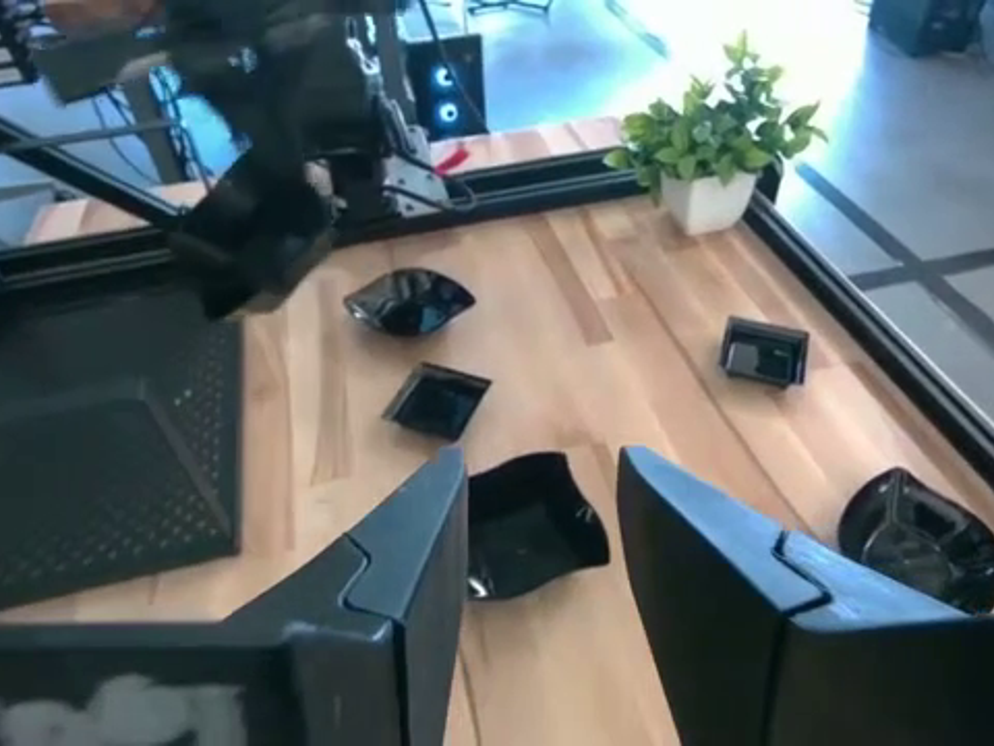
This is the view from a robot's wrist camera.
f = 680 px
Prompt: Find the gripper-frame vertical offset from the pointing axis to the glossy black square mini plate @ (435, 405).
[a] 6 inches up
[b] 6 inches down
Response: [b]

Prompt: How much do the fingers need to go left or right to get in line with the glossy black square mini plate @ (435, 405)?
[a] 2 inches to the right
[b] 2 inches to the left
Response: [b]

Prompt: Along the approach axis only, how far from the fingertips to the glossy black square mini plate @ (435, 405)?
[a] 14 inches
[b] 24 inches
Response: [a]

